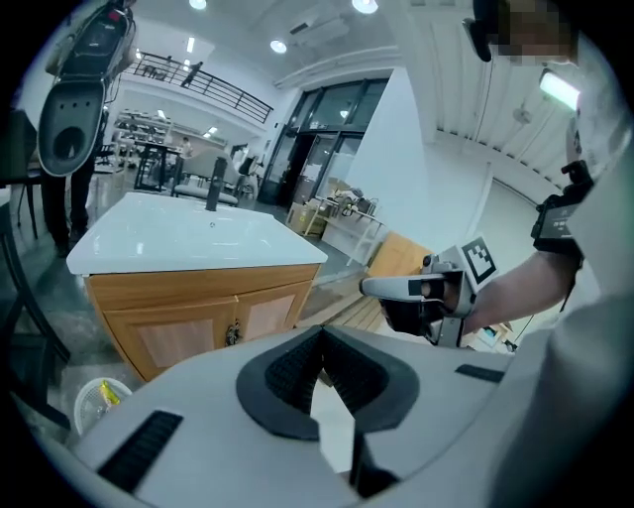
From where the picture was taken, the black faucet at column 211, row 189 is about 0.423 meters away.
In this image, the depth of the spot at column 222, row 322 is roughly 0.306 meters.
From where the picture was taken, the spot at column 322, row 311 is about 1.136 meters away.
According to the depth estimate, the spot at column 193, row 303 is 0.232 meters from the camera.
